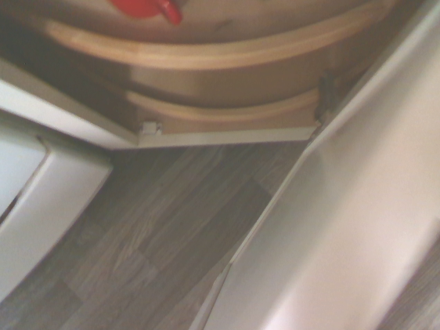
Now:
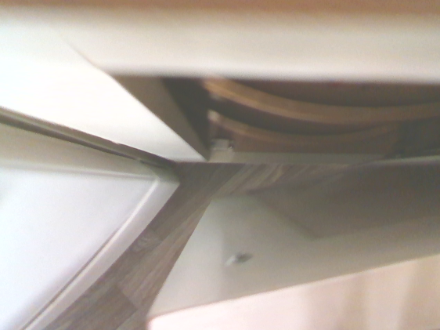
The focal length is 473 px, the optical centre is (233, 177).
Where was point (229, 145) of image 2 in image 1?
[157, 128]
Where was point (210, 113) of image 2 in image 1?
[130, 94]
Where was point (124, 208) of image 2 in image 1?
[3, 174]
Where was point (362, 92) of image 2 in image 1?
[217, 35]
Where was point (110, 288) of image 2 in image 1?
[56, 283]
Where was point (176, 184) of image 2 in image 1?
[105, 169]
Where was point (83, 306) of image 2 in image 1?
[30, 302]
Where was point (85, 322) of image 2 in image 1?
[33, 318]
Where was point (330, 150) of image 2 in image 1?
[259, 127]
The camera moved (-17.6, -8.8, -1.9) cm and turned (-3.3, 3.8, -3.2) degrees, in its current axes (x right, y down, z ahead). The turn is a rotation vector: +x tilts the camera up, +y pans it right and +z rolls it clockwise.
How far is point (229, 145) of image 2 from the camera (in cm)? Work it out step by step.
In image 1: (157, 128)
Lens distortion: small
Without the rotation = (157, 128) rotated by (3.3, -3.8, 3.2) degrees = (127, 94)
Shift in x = 127 − 229 = -102 px
Pixels from centre = 127 − 233 = -106 px
Depth = (focal length × move right − pixels from centre × move ahead) ÷ shift = (473 × (-17.6) − (-106) × (-1.9)) ÷ (-102) = (-8324.8 − 201.4) ÷ (-102) = -8526.2 ÷ (-102) = 83.6 cm
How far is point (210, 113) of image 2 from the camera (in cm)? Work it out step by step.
In image 1: (130, 94)
Lens distortion: small
Without the rotation = (130, 94) rotated by (3.3, -3.8, 3.2) degrees = (101, 57)
Shift in x = 101 − 210 = -109 px
Pixels from centre = 101 − 233 = -132 px
Depth = (focal length × move right − pixels from centre × move ahead) ÷ shift = (473 × (-17.6) − (-132) × (-1.9)) ÷ (-109) = (-8324.8 − 250.8) ÷ (-109) = -8575.6 ÷ (-109) = 78.7 cm
